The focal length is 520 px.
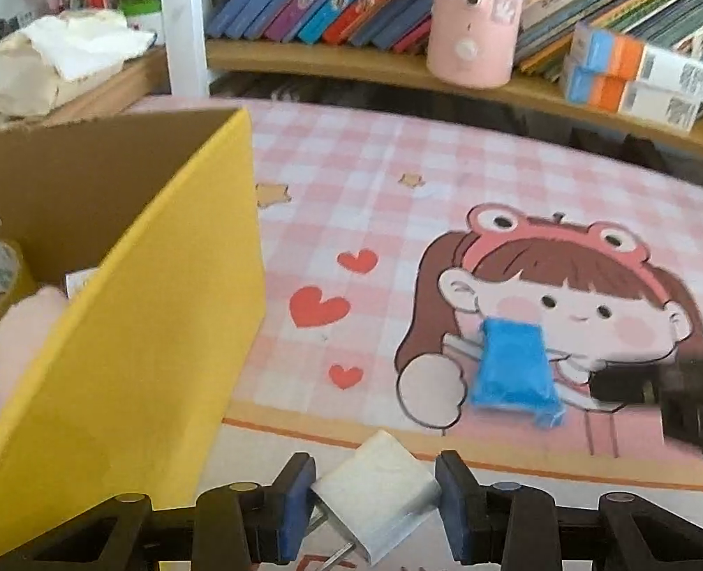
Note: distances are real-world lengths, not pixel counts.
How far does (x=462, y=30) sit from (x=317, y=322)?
32.4 centimetres

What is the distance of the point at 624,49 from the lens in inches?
16.28

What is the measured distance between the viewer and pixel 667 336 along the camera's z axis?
0.925 feet

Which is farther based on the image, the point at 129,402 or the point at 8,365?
the point at 8,365

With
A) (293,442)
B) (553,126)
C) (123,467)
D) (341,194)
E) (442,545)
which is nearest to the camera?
(123,467)

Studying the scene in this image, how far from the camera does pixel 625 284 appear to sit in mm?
317

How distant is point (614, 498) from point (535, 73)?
0.533m

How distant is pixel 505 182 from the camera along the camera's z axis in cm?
40.9

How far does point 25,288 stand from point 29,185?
0.057 meters

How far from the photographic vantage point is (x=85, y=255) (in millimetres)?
274

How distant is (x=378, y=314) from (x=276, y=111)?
30.2 cm

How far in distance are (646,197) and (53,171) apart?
457 millimetres

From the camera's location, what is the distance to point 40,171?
24.1 centimetres

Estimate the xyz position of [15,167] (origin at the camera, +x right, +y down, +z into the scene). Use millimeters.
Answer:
(-187, -70, 242)

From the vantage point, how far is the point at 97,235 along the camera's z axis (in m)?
0.261

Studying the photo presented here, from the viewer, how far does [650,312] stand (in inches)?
11.68

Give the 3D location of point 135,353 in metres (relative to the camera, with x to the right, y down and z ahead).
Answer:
(-0.065, 0.019, 0.145)

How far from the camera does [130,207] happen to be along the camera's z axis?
0.245 m

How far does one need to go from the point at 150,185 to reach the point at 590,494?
0.823 feet

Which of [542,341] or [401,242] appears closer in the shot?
[542,341]

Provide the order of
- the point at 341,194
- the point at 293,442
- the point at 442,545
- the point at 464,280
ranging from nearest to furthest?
the point at 442,545
the point at 293,442
the point at 464,280
the point at 341,194

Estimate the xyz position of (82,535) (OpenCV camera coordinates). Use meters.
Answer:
(-0.050, 0.044, 0.077)

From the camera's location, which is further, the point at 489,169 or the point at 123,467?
the point at 489,169
